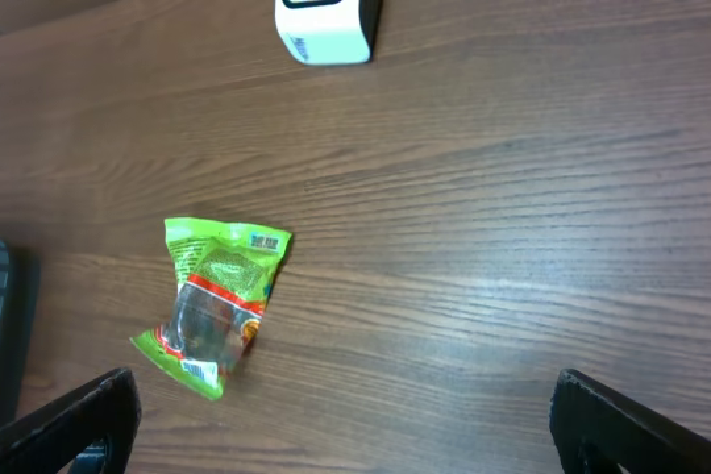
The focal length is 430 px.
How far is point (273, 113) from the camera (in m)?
0.471
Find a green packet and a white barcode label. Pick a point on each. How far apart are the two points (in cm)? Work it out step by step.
Green packet: pixel (228, 256), depth ≈ 42.4 cm
White barcode label: pixel (202, 369), depth ≈ 37.3 cm
Gap in the image plane ≈ 9.7 cm
Depth gap = 42.4 − 37.3 = 5.1 cm
Total distance = √(gap in the image plane² + depth gap²) = √(9.7² + 5.1²) = 11.0 cm
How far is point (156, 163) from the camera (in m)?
0.531
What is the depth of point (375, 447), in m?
0.361
